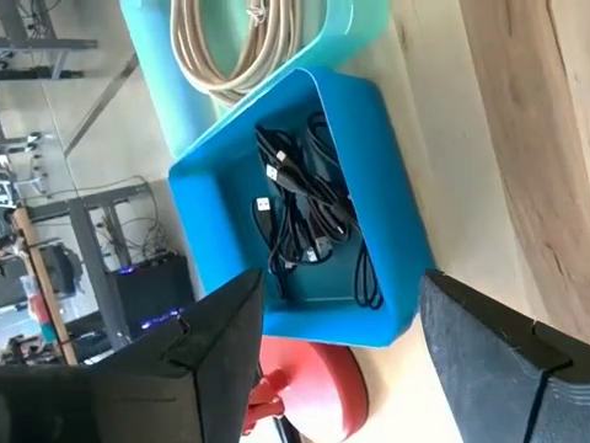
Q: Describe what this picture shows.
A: A gripper's two dark fingers are near a blue bin of black cables on a wooden surface, with a teal bin holding a coiled beige cable and a red object nearby.
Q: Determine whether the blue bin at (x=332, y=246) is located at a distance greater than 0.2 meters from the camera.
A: Yes.
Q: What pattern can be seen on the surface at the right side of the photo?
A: It has a wood grain pattern with lighter and darker brown areas.
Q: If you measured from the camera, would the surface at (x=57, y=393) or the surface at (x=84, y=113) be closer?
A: surface at (x=57, y=393)
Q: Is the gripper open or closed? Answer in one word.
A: Open
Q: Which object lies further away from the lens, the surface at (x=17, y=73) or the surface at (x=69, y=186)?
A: surface at (x=69, y=186)
